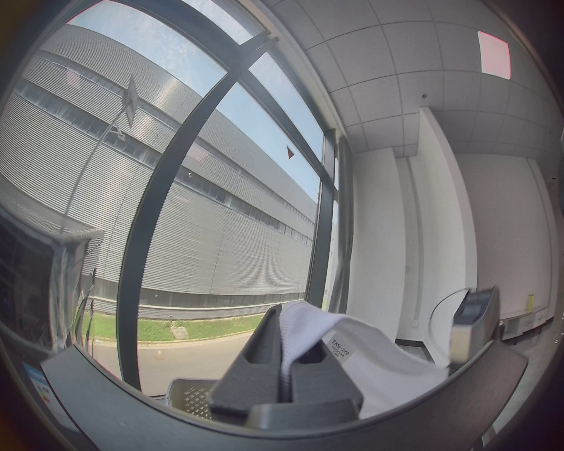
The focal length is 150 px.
Farther one, the point at (243, 155) or the point at (171, 148)?
The point at (243, 155).

camera to the point at (220, 245) distance pls
About 73.6 centimetres.

Going by depth from the camera, is the point at (271, 98) the nearer one relative to the point at (377, 288)?
Yes.

How far does the camera sit from the point at (169, 291)?
About 49.9 centimetres.

